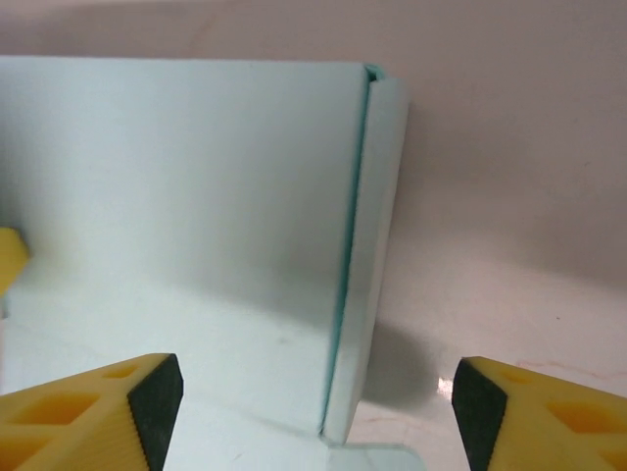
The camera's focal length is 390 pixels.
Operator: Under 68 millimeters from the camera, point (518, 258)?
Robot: no
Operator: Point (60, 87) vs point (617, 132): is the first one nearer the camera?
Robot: no
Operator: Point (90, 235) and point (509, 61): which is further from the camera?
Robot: point (90, 235)
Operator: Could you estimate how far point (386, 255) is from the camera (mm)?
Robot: 136 millimeters
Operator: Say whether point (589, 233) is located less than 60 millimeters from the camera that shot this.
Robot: no
